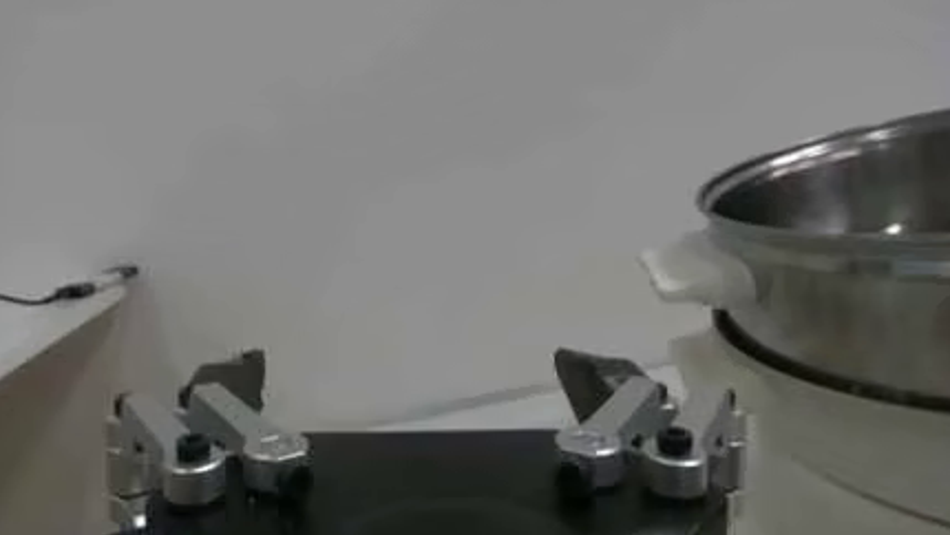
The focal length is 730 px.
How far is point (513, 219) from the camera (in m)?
0.711
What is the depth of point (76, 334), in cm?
77.4
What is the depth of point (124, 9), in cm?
72.7
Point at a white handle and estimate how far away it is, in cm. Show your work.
Location: (699, 275)
Endpoints: (648, 269), (747, 269)
Size in the image = 747 − 648 = 99 px
True size ≈ 5.1 cm
Depth = focal length × true size / size in the image = 730 × 5.1 / 99 = 37.6 cm
